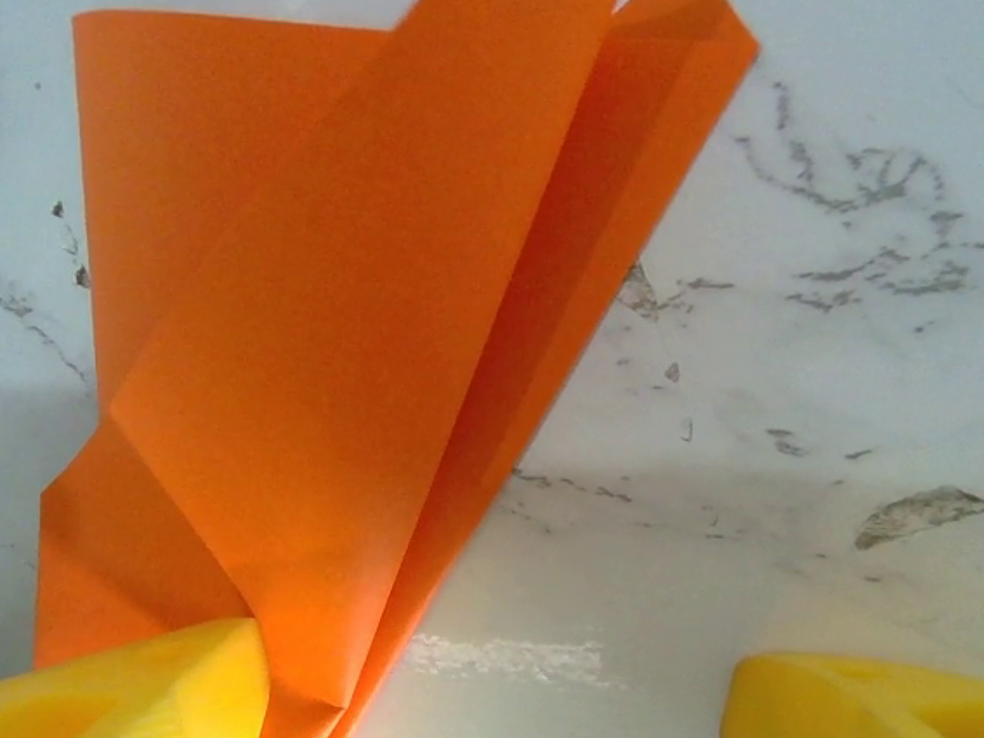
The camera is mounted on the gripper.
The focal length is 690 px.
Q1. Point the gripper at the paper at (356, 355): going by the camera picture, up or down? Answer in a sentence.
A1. To aim directly at the paper at (356, 355), the end effector must shift, in its own camera frame, up.

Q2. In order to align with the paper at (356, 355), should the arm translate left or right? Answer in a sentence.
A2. To bring the tool in line with the paper at (356, 355), nudge it left.

